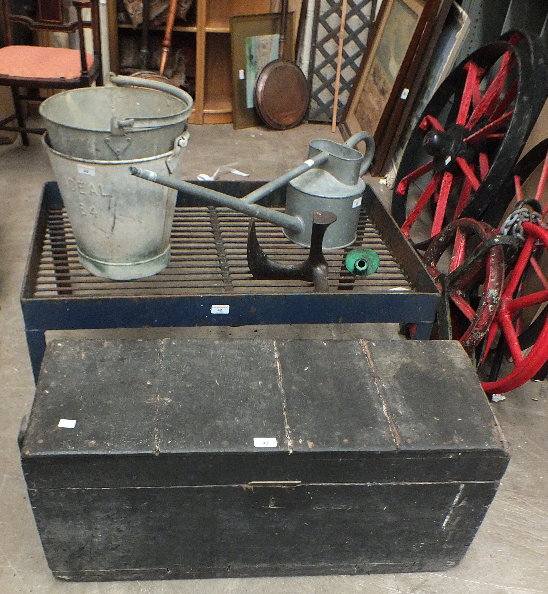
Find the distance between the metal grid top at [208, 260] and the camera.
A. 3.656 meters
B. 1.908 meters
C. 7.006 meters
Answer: B. 1.908 meters
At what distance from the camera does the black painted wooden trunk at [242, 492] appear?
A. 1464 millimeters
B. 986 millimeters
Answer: A. 1464 millimeters
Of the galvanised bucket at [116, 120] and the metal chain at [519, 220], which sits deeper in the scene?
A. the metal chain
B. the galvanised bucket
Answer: A. the metal chain
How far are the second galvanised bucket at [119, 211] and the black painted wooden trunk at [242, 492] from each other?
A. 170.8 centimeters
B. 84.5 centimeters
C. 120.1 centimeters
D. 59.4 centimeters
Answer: D. 59.4 centimeters
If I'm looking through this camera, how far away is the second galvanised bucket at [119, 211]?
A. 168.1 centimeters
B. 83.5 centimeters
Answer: A. 168.1 centimeters
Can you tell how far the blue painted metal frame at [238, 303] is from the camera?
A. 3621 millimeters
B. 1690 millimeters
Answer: B. 1690 millimeters
